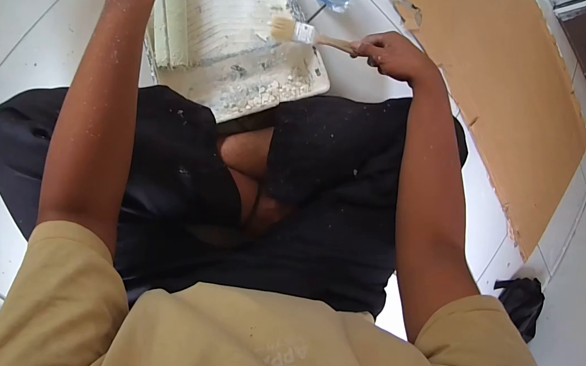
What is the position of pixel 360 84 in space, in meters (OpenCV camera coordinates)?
(0.140, -0.196, 0.668)

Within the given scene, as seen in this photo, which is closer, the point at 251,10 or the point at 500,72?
the point at 251,10

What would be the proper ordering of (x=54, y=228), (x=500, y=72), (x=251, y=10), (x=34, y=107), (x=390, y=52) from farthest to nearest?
(x=500, y=72)
(x=251, y=10)
(x=390, y=52)
(x=34, y=107)
(x=54, y=228)

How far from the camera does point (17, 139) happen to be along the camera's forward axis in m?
0.287

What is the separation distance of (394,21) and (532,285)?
92.7cm

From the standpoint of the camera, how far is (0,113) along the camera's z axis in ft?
0.945

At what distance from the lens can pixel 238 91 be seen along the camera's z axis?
23.55 inches

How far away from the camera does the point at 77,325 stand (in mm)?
212

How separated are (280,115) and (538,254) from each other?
104.5 centimetres

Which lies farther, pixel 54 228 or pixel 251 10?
pixel 251 10

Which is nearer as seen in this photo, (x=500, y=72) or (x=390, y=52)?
(x=390, y=52)

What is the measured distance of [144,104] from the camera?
1.441ft

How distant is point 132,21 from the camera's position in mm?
279

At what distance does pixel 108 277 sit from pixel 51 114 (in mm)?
201

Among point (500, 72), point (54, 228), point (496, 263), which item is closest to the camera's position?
point (54, 228)

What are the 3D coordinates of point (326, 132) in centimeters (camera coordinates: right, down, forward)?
(4.9, -7.2, 49.7)

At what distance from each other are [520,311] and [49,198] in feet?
3.961

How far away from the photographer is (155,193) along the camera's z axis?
1.386ft

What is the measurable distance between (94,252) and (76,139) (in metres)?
0.111

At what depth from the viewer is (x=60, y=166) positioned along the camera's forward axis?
28.0cm

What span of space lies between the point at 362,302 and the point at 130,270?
1.102 ft

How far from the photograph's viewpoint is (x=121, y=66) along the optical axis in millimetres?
289

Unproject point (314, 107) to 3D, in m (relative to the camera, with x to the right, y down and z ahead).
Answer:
(0.034, -0.117, 0.525)
